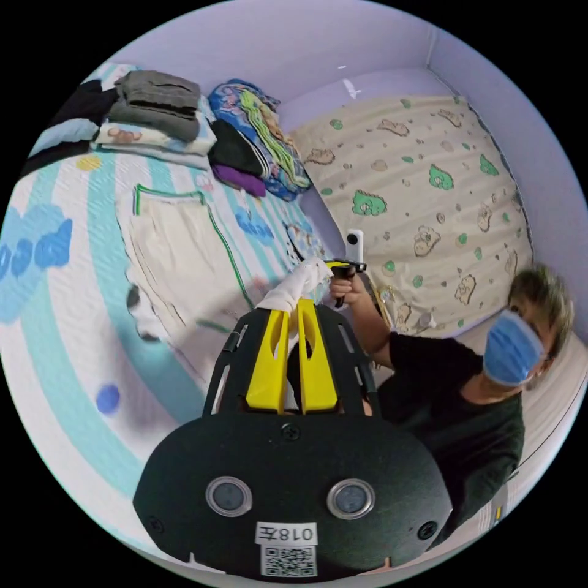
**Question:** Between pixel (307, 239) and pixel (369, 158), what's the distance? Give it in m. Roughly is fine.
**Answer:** roughly 1.02 meters

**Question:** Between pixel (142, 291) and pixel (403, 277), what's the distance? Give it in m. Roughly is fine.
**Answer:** roughly 1.85 meters

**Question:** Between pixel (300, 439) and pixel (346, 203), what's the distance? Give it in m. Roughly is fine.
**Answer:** roughly 1.67 meters

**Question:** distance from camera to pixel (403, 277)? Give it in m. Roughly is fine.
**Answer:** The camera is 1.50 meters from pixel (403, 277).

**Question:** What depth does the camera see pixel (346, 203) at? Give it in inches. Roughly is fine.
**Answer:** Estimated at 54 inches.

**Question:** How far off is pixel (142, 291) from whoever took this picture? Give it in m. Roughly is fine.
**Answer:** About 0.26 meters.

